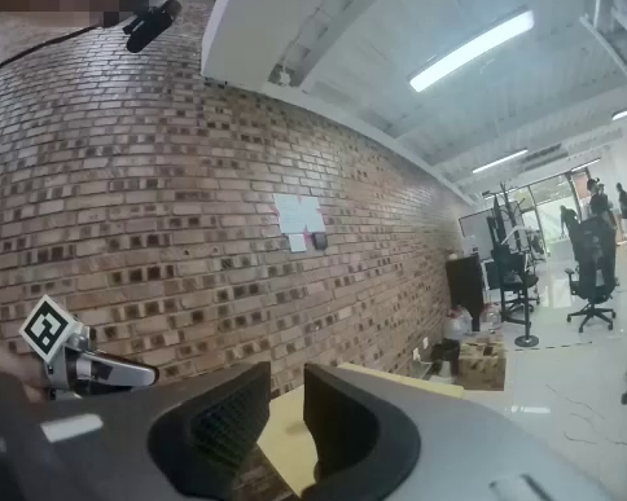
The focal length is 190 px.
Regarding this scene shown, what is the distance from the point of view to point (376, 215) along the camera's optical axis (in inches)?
60.11

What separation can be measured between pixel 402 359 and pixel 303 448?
1216mm

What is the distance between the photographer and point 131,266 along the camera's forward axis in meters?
0.51

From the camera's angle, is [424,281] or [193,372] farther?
[424,281]

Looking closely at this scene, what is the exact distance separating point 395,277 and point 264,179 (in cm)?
119.1

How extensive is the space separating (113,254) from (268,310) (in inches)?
25.50

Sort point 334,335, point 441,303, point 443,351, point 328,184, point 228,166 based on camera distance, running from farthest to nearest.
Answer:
point 441,303
point 443,351
point 328,184
point 334,335
point 228,166

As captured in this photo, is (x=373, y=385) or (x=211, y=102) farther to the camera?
(x=211, y=102)

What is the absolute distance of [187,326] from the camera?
58.2 cm

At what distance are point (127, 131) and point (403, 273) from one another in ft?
6.57

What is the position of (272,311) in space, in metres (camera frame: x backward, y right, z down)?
(-0.809, -0.175, 0.265)

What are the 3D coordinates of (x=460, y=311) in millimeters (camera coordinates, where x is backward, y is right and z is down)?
(-1929, 1687, 648)

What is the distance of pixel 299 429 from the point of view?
497mm

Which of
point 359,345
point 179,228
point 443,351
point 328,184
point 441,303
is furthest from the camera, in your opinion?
point 441,303

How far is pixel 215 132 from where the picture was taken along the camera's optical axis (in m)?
0.84

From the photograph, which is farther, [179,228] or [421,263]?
[421,263]

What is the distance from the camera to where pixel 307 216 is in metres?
1.07

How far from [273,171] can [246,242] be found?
1.454 feet

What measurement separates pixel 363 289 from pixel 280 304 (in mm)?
596

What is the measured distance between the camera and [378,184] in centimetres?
169.6

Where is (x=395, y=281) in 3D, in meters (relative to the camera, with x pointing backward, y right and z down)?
(-1.487, 0.647, 0.234)

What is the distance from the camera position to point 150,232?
22.74 inches

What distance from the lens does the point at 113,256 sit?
47.4 cm
